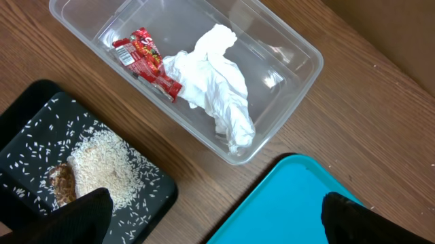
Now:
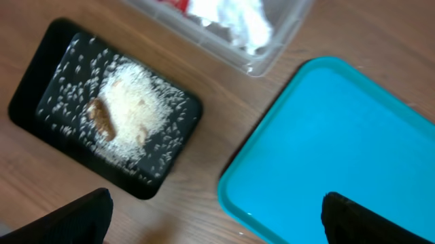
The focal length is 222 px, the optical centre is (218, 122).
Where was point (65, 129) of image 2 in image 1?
[18, 191]
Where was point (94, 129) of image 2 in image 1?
[53, 195]
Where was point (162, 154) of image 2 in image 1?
[124, 232]
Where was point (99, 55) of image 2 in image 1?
[77, 117]
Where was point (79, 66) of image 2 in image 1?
[52, 126]
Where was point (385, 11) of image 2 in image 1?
[352, 120]
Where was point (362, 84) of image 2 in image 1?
[331, 183]
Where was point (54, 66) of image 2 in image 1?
[24, 121]
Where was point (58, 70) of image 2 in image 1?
[28, 125]
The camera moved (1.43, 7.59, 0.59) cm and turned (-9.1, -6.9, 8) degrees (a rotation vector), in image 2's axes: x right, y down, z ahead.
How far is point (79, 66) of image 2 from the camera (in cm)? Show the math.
In image 1: (52, 126)
Lens distortion: small
Without the rotation = (52, 126) rotated by (9.1, 6.9, -8) degrees = (90, 111)
Shift in y = 111 - 66 = 45 px
Pixels from centre = 111 - 122 = -11 px
Depth = (focal length × move down - pixels from centre × move ahead) / shift = (222 × 7.59 - (-11) × 0.59) / 45 = (1684.98 - (-6.49)) / 45 = 1691.47 / 45 = 37.6 cm
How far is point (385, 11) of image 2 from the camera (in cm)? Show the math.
In image 1: (352, 120)
Lens distortion: small
Without the rotation = (352, 120) rotated by (9.1, 6.9, -8) degrees = (391, 60)
Shift in y = 60 - 11 = 49 px
Pixels from centre = 60 - 122 = -62 px
Depth = (focal length × move down - pixels from centre × move ahead) / shift = (222 × 7.59 - (-62) × 0.59) / 49 = (1684.98 - (-36.58)) / 49 = 1721.56 / 49 = 35.1 cm
